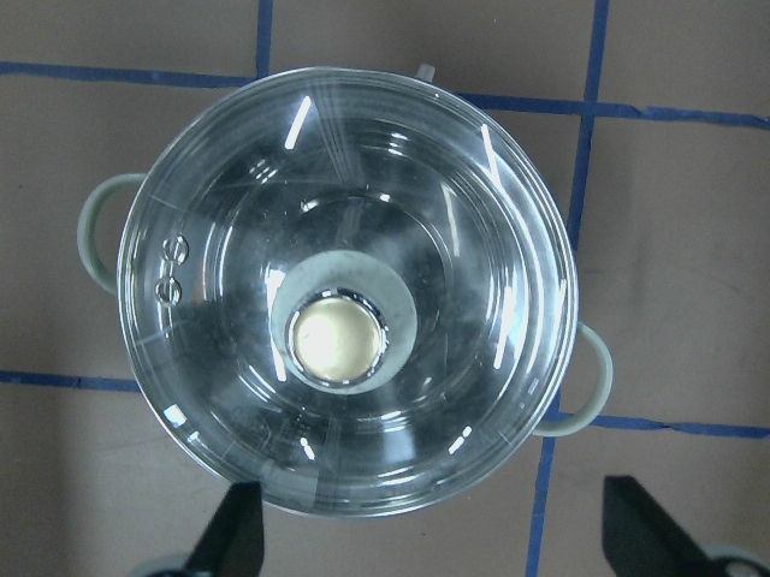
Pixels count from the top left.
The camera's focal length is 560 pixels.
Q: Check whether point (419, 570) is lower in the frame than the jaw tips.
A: Yes.
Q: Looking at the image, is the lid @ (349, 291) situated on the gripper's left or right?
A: left
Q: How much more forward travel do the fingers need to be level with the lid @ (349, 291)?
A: Approximately 8.5 cm.
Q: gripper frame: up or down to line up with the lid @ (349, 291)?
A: Up.
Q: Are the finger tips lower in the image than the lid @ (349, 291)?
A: Yes.
